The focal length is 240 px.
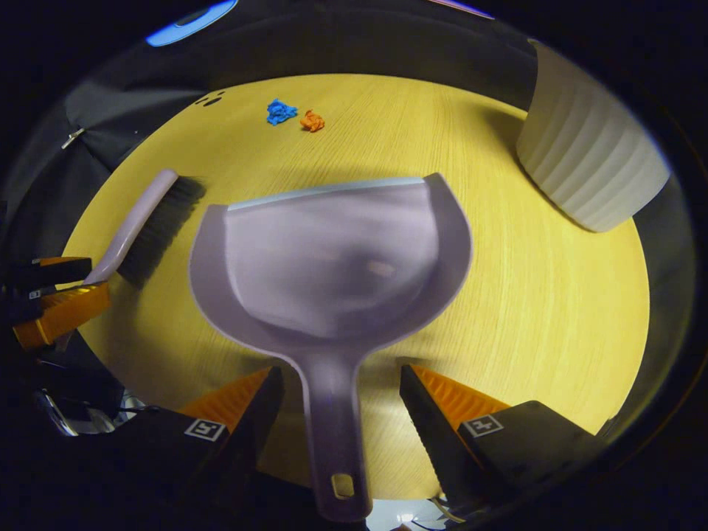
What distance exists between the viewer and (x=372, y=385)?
5.53 inches

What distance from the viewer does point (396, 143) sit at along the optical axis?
0.747 ft

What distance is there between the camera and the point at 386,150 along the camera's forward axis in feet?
0.733

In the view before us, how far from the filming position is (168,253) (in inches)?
7.39

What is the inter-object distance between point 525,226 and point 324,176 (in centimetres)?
20.2

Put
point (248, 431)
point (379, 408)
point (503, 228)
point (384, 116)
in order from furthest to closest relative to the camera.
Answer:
point (384, 116) → point (503, 228) → point (379, 408) → point (248, 431)

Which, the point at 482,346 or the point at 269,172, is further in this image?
the point at 269,172

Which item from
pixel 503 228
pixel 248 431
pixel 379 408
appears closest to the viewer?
pixel 248 431

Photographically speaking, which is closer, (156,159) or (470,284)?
(470,284)

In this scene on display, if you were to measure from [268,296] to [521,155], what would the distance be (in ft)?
1.049

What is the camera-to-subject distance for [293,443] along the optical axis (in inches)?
4.83

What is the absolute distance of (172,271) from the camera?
180mm

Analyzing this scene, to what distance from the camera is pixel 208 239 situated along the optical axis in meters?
0.163

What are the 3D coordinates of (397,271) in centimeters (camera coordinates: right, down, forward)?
(3.1, 0.5, 16.6)

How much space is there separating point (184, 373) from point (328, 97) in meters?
0.450

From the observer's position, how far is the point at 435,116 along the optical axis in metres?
0.255

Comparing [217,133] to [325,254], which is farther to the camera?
[217,133]

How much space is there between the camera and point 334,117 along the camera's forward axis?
0.257m

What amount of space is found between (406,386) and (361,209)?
0.484ft

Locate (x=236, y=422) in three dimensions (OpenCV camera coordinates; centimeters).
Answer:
(-4.9, 7.6, 7.0)

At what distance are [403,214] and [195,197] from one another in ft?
0.735

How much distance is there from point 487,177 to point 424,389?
229 mm

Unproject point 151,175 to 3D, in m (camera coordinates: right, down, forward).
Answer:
(-0.318, -0.167, 0.244)
